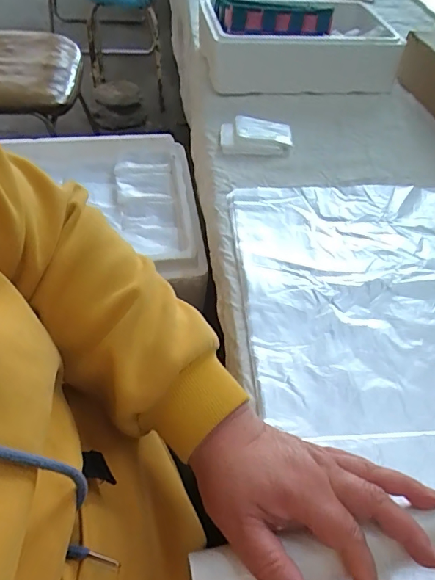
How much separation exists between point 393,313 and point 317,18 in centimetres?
60.6

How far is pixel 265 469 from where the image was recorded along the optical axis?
28.3 centimetres

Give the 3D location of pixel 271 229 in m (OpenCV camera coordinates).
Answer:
(0.067, -0.073, 0.548)

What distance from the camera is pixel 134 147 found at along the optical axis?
0.781 meters

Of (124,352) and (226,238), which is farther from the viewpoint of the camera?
(226,238)

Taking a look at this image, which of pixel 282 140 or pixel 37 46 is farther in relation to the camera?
pixel 37 46

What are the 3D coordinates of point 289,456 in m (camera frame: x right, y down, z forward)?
(0.049, 0.113, 0.295)

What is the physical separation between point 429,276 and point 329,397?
202 millimetres

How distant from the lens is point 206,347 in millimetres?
337

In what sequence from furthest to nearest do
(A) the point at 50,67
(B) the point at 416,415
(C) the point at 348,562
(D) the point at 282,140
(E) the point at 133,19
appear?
(E) the point at 133,19 → (A) the point at 50,67 → (D) the point at 282,140 → (B) the point at 416,415 → (C) the point at 348,562

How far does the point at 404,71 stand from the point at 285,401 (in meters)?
0.677

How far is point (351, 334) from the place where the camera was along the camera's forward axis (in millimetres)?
442

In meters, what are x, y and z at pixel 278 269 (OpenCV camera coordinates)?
(0.068, -0.022, 0.496)

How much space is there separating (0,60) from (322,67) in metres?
0.844

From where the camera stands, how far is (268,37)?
0.707m

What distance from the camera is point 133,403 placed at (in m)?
0.307

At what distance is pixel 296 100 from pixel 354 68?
122mm

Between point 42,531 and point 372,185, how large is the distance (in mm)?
540

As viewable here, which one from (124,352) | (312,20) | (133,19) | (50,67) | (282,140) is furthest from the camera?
(133,19)

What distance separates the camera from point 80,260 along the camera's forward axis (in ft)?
1.103

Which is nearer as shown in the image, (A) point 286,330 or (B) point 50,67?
(A) point 286,330

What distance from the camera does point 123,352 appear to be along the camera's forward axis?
315mm

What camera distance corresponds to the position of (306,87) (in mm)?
781
